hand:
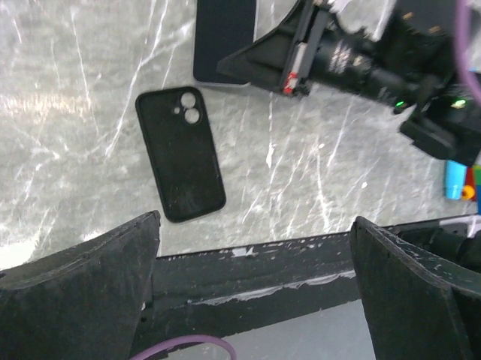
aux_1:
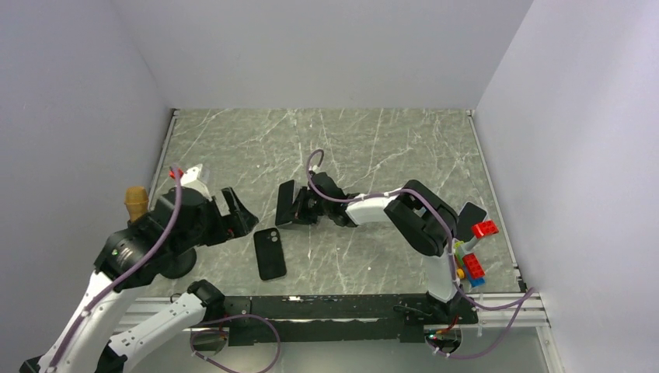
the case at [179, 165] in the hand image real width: 77 millimetres
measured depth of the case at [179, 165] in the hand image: 378 millimetres
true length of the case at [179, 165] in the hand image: 152 millimetres
